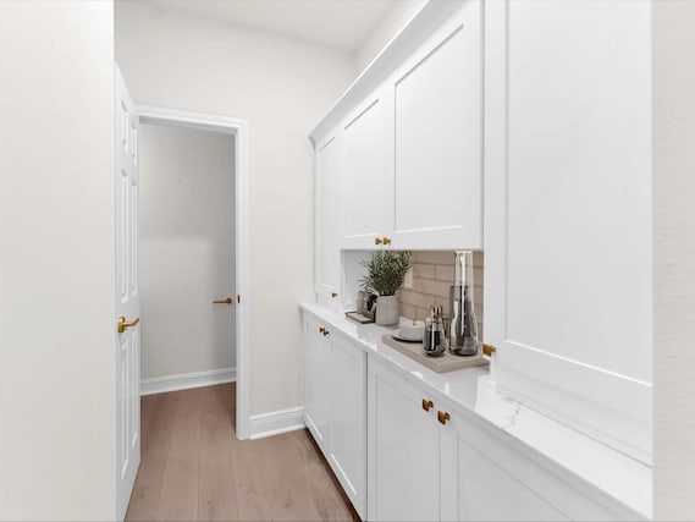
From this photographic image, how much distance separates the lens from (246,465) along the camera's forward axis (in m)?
2.04

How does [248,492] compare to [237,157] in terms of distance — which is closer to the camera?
[248,492]

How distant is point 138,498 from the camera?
1744 millimetres

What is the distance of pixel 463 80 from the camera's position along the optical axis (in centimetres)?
109

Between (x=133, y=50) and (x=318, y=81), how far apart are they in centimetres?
117

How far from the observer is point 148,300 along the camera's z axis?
3.09 m

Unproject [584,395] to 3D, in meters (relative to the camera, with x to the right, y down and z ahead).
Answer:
(0.50, 0.28, 0.73)

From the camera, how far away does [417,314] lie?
6.31ft

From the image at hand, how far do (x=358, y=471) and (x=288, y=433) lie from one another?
101 cm

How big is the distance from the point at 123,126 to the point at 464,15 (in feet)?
5.11

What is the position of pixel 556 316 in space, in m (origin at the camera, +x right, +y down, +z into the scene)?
(0.48, 0.13, 0.80)

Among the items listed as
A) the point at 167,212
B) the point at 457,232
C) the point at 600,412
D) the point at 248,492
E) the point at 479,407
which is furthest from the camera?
the point at 167,212

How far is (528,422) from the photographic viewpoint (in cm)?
80

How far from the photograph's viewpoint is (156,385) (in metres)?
3.06

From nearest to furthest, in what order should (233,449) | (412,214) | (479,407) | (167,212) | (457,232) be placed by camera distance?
(479,407), (457,232), (412,214), (233,449), (167,212)

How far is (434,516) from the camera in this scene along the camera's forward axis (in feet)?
3.37

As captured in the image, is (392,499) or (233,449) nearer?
(392,499)

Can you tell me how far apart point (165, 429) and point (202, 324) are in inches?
40.7

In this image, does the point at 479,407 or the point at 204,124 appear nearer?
the point at 479,407

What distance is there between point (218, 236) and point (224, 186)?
490 mm

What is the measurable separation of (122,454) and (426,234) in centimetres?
167

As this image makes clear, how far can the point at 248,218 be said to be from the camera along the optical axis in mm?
2355

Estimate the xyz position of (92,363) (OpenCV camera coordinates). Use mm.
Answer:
(-447, 180, 602)
